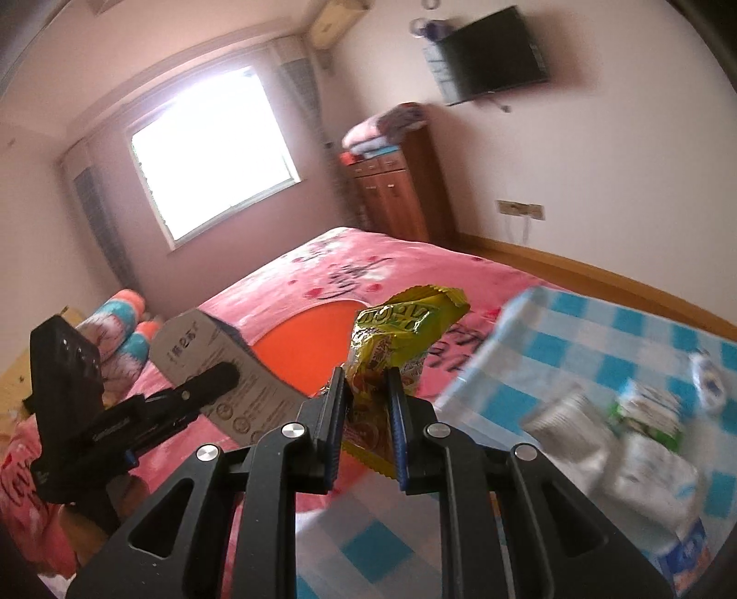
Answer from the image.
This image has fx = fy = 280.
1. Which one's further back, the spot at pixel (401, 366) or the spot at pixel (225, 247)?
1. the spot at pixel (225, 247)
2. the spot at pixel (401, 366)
1. the spot at pixel (225, 247)
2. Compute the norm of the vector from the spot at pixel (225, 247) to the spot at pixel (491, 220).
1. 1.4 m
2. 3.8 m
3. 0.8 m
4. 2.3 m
4. 2.3 m
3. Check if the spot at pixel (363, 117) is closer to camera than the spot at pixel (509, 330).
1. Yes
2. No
2. No
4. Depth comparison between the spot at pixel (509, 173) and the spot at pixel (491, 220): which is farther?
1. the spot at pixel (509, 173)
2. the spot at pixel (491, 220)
2. the spot at pixel (491, 220)
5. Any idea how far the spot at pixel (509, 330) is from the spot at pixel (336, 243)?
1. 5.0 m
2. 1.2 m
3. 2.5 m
2. 1.2 m
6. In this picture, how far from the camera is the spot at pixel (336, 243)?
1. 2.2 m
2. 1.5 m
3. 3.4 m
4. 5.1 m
2. 1.5 m
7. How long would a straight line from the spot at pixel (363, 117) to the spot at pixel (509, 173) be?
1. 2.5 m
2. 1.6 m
2. 1.6 m
